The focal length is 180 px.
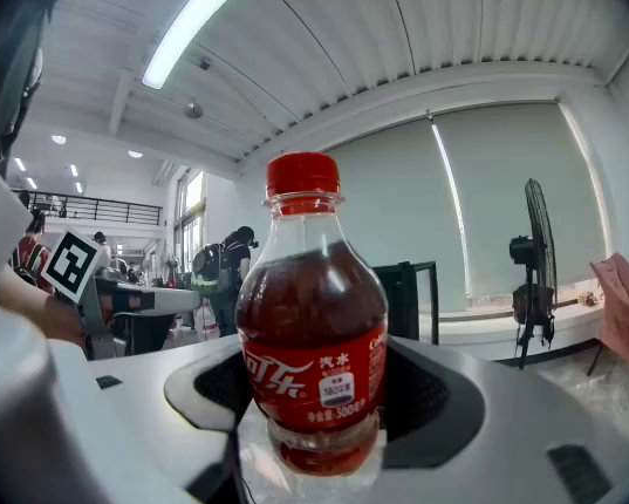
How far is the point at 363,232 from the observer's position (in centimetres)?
184.3

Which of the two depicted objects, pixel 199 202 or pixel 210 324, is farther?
pixel 199 202

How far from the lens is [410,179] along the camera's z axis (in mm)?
1572

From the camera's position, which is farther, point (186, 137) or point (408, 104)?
point (186, 137)

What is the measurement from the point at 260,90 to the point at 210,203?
2553 mm

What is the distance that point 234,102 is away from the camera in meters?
1.531

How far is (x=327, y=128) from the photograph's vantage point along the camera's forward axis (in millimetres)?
1901

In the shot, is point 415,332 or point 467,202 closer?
point 415,332

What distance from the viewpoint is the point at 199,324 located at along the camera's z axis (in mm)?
1876

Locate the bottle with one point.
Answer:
(312, 353)

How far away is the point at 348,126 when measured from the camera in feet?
5.854

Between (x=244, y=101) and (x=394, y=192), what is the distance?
6.349 feet

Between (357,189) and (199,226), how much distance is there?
4.050m

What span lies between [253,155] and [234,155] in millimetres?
367

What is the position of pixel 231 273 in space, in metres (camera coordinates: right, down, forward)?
(-0.723, 0.189, 1.459)

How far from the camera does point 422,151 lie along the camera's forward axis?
1.491 m

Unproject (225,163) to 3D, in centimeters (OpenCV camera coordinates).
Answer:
(-147.3, -144.5, 256.5)

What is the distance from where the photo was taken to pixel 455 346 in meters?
1.133
